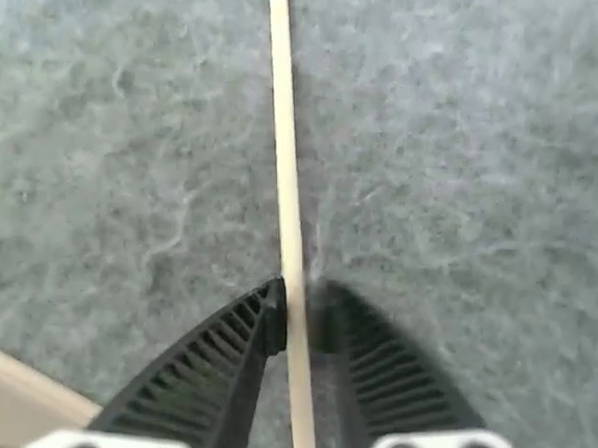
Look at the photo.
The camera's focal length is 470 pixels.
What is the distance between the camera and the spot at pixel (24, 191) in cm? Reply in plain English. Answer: It's 15.3 cm away.
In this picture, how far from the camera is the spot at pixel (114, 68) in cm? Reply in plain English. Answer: Close to 15.9 cm.
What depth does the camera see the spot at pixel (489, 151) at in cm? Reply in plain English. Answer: It's 12.8 cm away.
